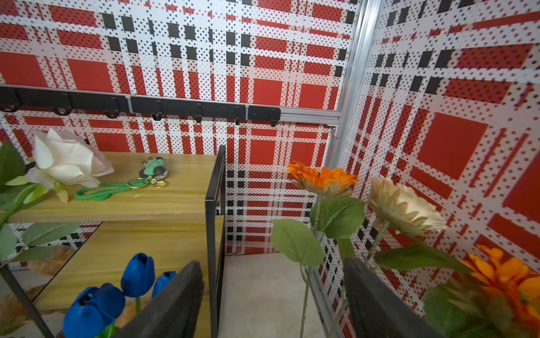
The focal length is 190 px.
Filling the blank in 'the leaf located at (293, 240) is to the ___ of the green keychain', which word makes it false, left or right?
A. right B. left
B
Suppose a light puff of air blows the green keychain slightly toward the camera's left. Do the green keychain and the leaf end up closer together or further apart?
A. closer together B. further apart
B
Tearing strips off a print of this image starting at its bottom, which of the green keychain or the leaf is torn away first?
A. the leaf B. the green keychain
A
